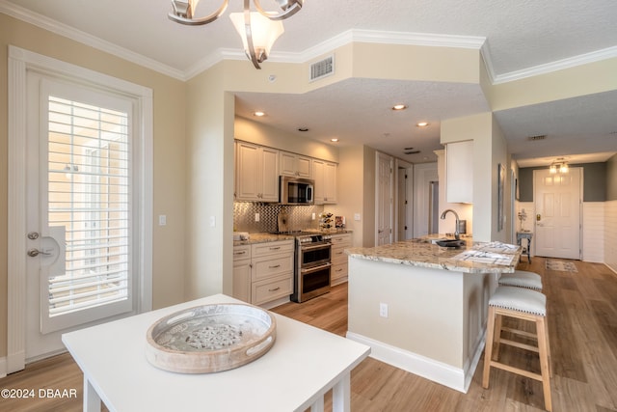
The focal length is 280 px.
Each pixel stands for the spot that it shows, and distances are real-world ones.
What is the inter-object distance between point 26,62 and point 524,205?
9568 mm

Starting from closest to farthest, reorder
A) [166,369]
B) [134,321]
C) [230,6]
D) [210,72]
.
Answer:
1. [166,369]
2. [134,321]
3. [230,6]
4. [210,72]

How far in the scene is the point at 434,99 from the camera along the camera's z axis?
2832 mm

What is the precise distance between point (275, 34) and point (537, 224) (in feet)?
28.0

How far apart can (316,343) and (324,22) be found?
7.46ft

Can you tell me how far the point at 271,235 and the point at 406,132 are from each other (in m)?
2.41

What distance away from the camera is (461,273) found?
78.9 inches

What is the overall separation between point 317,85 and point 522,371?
268 cm

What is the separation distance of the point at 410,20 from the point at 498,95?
155 centimetres

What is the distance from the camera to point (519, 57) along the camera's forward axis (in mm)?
2641

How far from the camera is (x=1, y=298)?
2.10 metres

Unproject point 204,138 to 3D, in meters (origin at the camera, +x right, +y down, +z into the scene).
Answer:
(-1.07, -0.70, 2.94)

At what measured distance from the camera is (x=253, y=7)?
206 centimetres

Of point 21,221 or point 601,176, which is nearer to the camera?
point 21,221

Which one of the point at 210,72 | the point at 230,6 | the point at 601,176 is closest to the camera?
the point at 230,6

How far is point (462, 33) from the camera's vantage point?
2.32m

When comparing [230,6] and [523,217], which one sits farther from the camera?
[523,217]

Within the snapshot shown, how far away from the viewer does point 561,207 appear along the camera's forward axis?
7070mm

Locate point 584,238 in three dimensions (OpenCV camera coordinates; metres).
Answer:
(6.60, 0.78, 6.80)

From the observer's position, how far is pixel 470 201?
3363mm

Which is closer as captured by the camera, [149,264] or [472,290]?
[472,290]

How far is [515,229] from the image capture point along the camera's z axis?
6.95 meters

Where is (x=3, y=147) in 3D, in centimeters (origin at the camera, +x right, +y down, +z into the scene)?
(-225, -43, 210)
